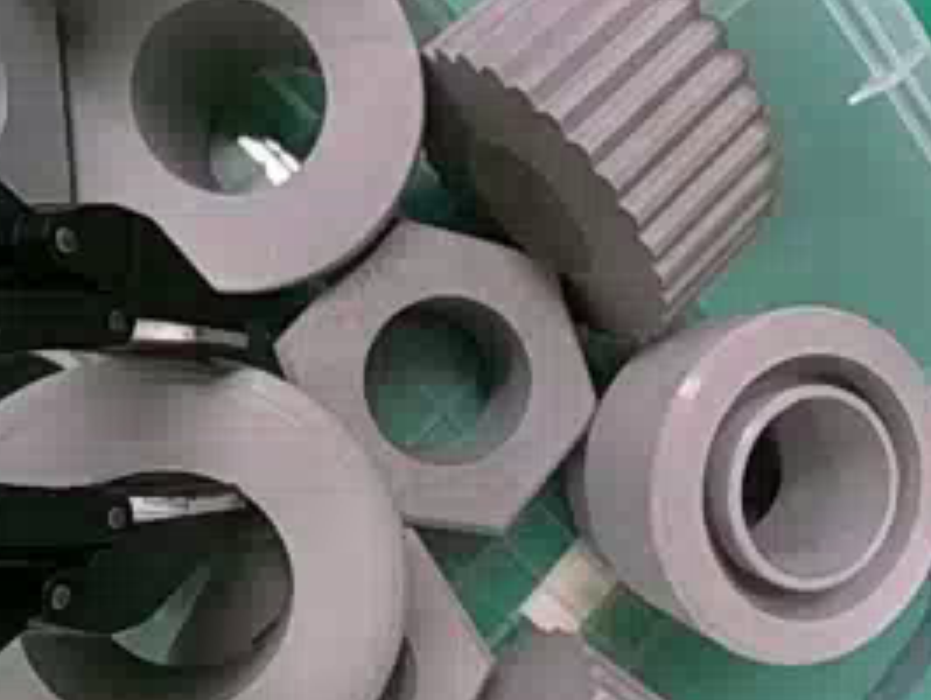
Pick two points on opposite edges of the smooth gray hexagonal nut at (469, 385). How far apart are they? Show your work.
True size: about 8.3 cm
Edges: (361, 266), (552, 475)
Apparent size = sqrt((552 - 361)^2 + (475 - 266)^2) = 283 px
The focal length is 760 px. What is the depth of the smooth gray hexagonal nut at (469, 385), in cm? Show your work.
Distance from the camera = focal length * true size / apparent size = 760 * 8.3 / 283 = 22.3 cm
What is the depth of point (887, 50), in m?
0.168
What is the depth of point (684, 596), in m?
0.194
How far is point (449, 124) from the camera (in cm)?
21.7
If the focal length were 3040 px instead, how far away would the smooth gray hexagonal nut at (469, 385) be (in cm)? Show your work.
Distance from the camera = focal length * true size / apparent size = 3040 * 8.3 / 283 = 89.2 cm
